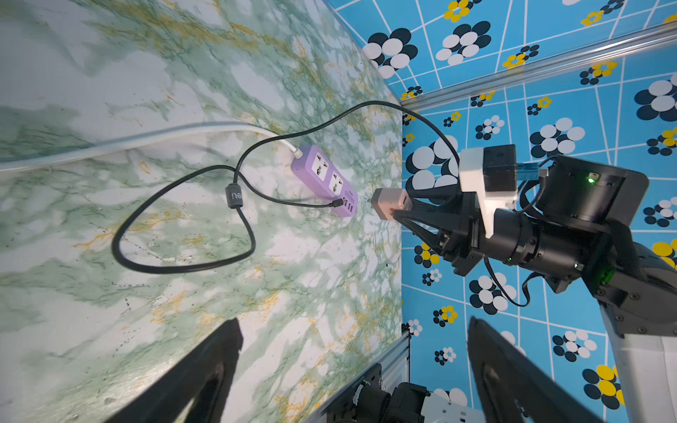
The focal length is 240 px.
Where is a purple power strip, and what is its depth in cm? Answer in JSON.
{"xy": [313, 169], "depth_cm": 37.8}
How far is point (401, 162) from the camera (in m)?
0.81
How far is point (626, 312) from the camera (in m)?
0.22
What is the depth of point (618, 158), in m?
0.58
